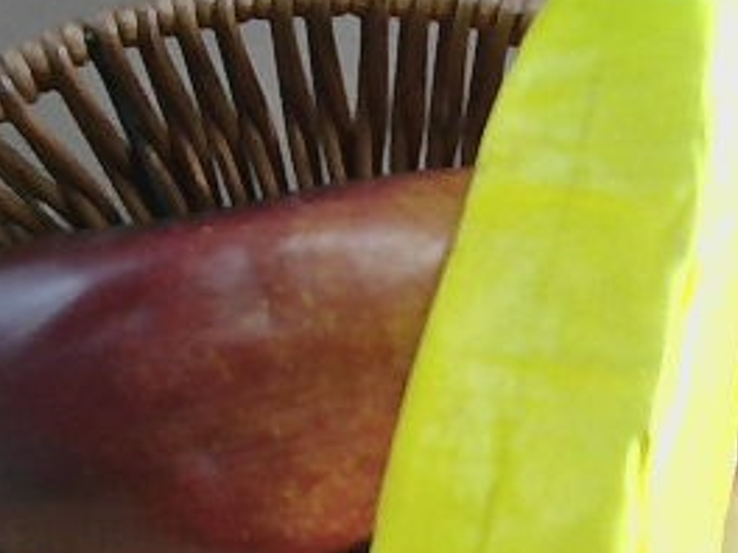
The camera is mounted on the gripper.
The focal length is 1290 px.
How far is pixel [62, 289] from where the picture was taken (centimeters)? Tell me briefly.
It's about 18.6 cm away.
So how far is pixel [663, 127] from pixel [71, 113] (centimeters)? Tell me briefly.
Around 11.7 cm, point to point.
Which object lies further away from the lens, pixel [71, 113] or pixel [501, 456]? Tell me briefly.
I think pixel [71, 113].
Could you estimate how far pixel [479, 255] is from the camera (centimeters)? Tell me briefly.
Somewhere near 12.5 cm.
At what distance from the camera does pixel [663, 127] appear (centimeters)? Tell me briefly.
That's 12.1 cm.
Say whether pixel [705, 353] is located less than 5 cm from the camera that shot this.
No.
Estimate the distance between the camera and pixel [582, 51]. Measure in centimeters. Tell me briefly.
Roughly 12.9 cm.
I'd like to know the distance between pixel [501, 456] and pixel [62, 289]. Measure in centimeters. Tell me briefly.
9.1 cm or so.
